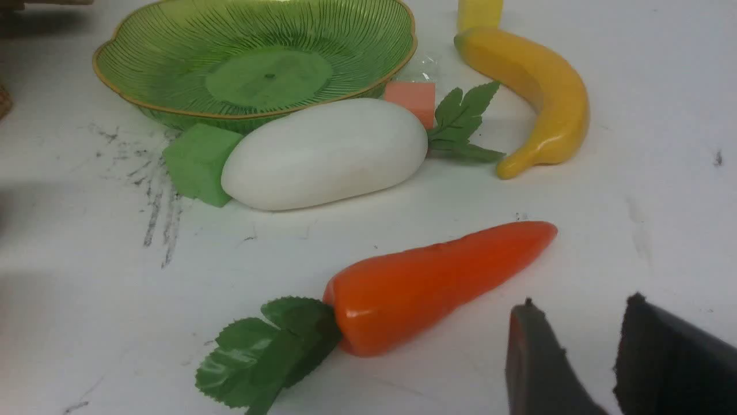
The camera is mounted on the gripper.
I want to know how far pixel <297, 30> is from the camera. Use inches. 19.3 inches
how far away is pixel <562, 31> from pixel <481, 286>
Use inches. 13.4 inches
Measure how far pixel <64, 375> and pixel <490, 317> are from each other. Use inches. 8.0 inches
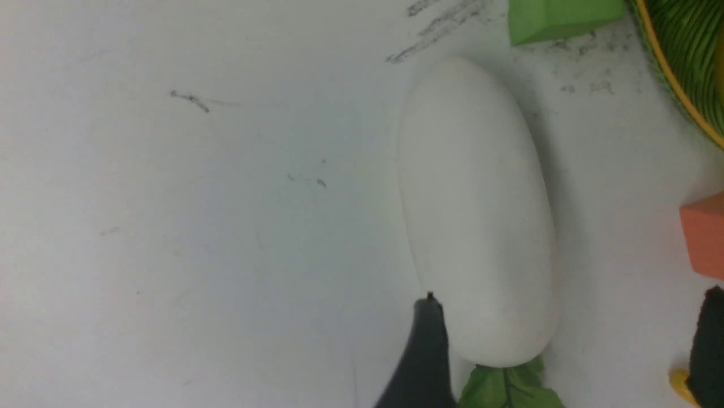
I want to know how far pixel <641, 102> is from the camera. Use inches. 9.7 inches
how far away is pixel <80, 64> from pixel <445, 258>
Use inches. 6.4 inches
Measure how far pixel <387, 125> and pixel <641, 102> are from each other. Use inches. 4.9 inches
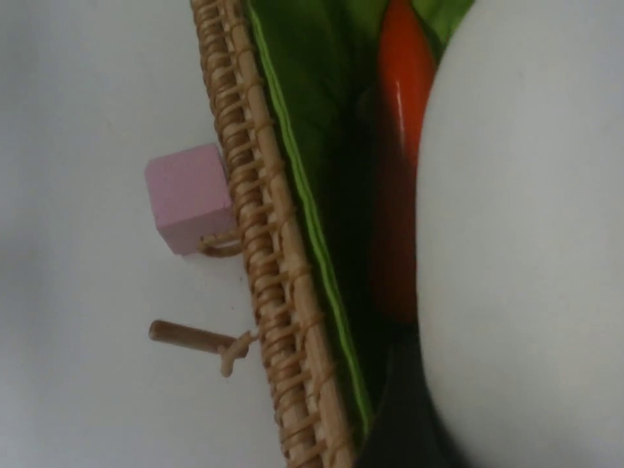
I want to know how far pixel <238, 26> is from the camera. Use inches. 7.3 inches
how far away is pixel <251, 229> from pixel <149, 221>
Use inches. 6.0 inches
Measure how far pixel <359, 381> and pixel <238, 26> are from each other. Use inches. 4.5 inches
